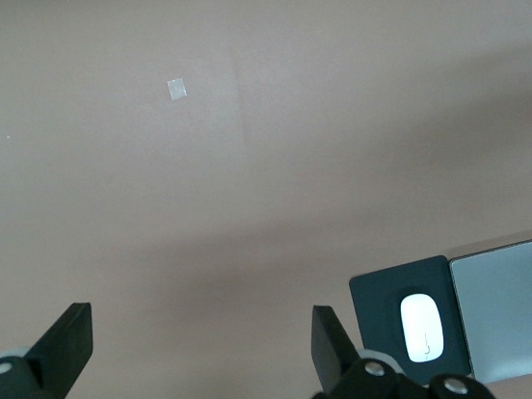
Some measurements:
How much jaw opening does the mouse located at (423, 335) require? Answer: 6.2 cm.
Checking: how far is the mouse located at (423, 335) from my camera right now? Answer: 59.8 cm.
